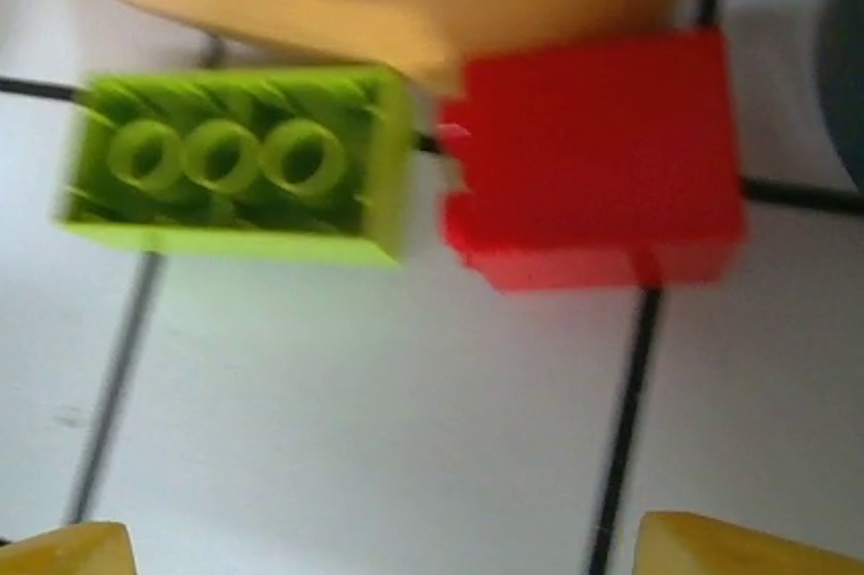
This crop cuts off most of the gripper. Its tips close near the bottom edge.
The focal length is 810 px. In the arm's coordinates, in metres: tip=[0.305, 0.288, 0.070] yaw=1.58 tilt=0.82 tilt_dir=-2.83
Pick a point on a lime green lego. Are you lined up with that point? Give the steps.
Lime green lego: at (243, 164)
Where the gripper would land, going straight down: (469, 547)
Offset right in the picture ≈ -0.032 m
Offset up in the picture ≈ 0.067 m
Picture right, in the arm's axes = (cos(yaw), sin(yaw)) = (cos(1.58), sin(1.58)) = (-0.009, 1.000)
Picture up, in the arm's axes = (-sin(yaw), cos(yaw)) = (-1.000, -0.009)
Move = offset right × picture right + offset up × picture up = -0.032 × (-0.009, 1.000) + 0.067 × (-1.000, -0.009) = (-0.067, -0.033) m
Target = tip + move = (0.305, 0.288) + (-0.067, -0.033) = (0.238, 0.255) m
Distance to move = √((-0.067)² + (-0.033)²) = 0.075 m
Lined up (within 0.02 m)? 0.075 ≥ 0.02, so no
